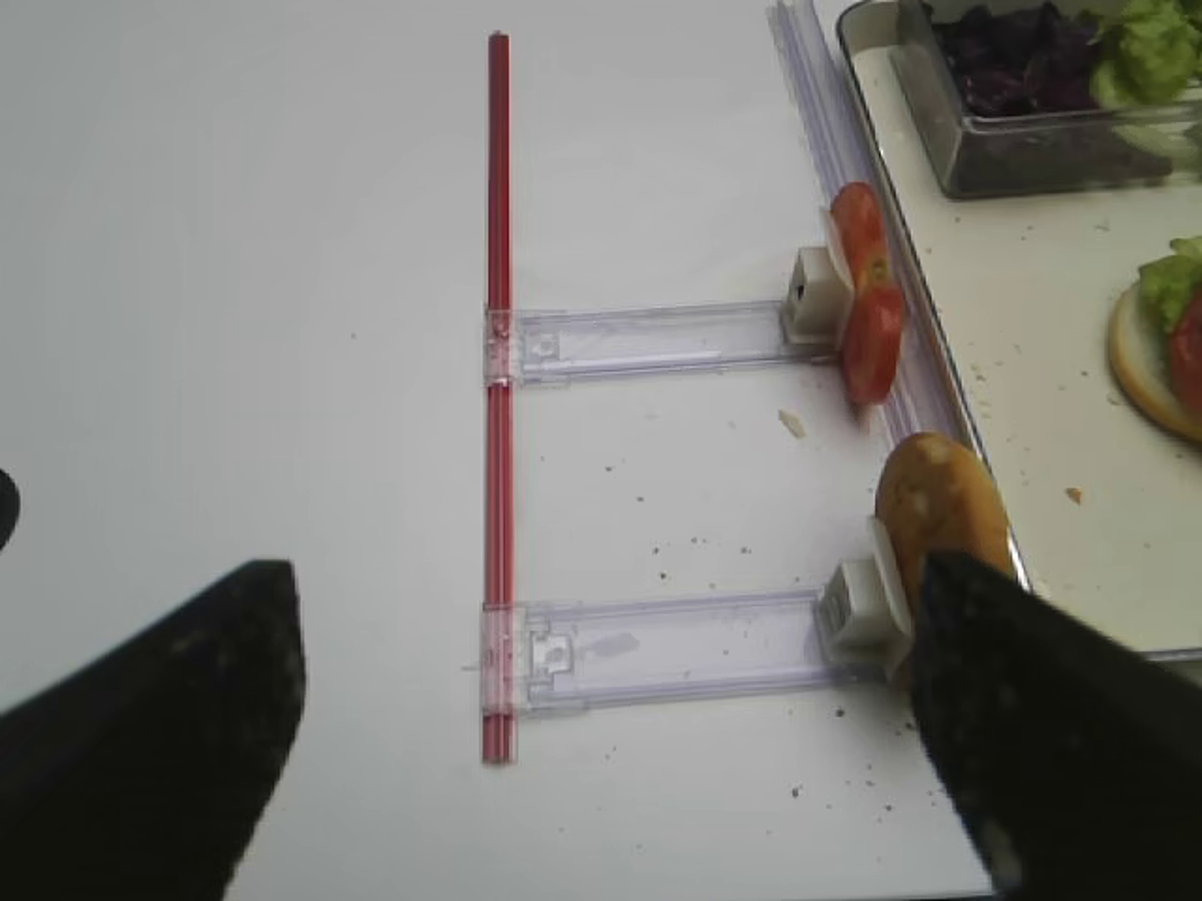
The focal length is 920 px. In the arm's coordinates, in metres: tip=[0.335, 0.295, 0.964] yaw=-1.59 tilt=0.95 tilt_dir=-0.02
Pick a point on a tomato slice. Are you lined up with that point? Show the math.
Tomato slice: at (878, 314)
Spot straight below the gripper: (599, 852)
Error right in the image ~ 0.106 m
Error up in the image ~ 0.175 m
Image right, in the arm's axes = (cos(yaw), sin(yaw)) = (cos(-1.59), sin(-1.59)) = (-0.019, -1.000)
Image up, in the arm's axes = (-sin(yaw), cos(yaw)) = (1.000, -0.019)
Move = error right * image right + error up * image up = 0.106 * (-0.019, -1.000) + 0.175 * (1.000, -0.019) = (0.173, -0.109) m
New position = tip + move = (0.335, 0.295) + (0.173, -0.109) = (0.508, 0.186) m
Distance to move = sqrt(0.173**2 + (-0.109)**2) = 0.204 m
Lined up (within 0.02 m)? 0.204 >= 0.02, so no
